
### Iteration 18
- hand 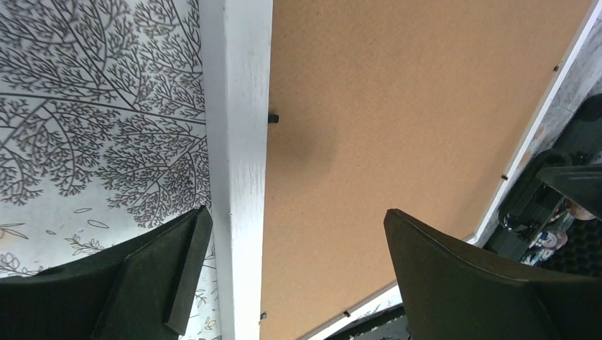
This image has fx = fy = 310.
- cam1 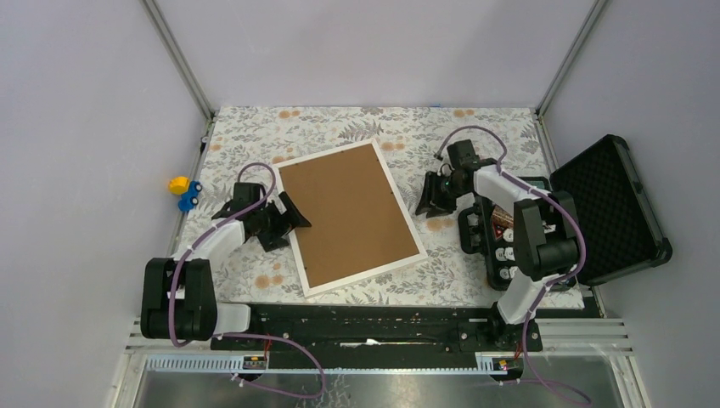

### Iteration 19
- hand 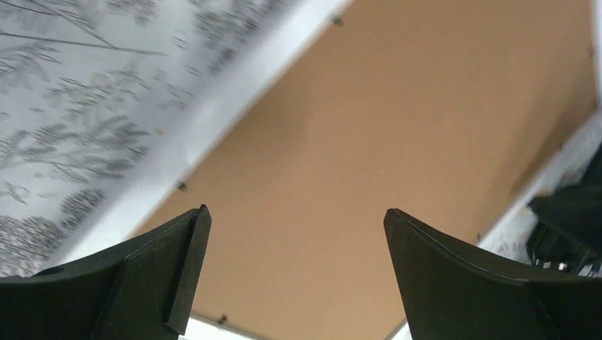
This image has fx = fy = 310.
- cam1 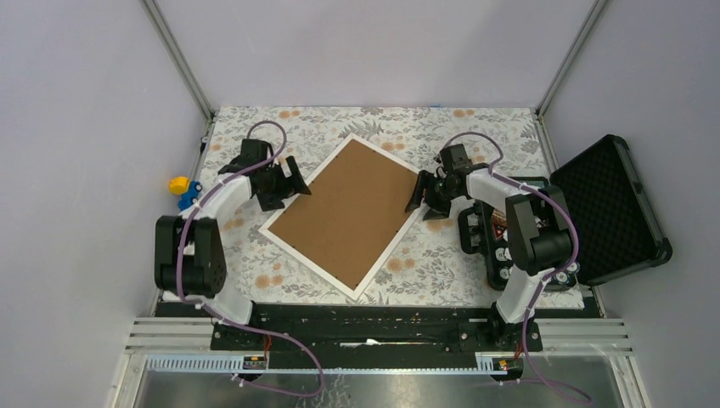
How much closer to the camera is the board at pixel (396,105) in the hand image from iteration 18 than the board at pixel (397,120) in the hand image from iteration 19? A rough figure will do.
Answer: 58mm
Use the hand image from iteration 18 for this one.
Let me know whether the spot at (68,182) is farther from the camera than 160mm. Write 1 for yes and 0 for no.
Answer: 0
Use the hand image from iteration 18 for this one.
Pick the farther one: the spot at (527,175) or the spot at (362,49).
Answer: the spot at (527,175)
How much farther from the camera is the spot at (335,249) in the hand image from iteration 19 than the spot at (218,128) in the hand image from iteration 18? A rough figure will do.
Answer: 132mm
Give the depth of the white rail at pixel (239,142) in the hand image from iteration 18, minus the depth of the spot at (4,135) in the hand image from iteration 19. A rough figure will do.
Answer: -23mm
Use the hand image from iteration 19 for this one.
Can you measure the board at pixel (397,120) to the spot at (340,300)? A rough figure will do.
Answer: 173mm
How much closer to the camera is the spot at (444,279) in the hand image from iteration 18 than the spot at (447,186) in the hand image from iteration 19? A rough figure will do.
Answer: 207mm
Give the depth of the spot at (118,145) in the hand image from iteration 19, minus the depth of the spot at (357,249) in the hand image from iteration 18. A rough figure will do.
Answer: -67mm
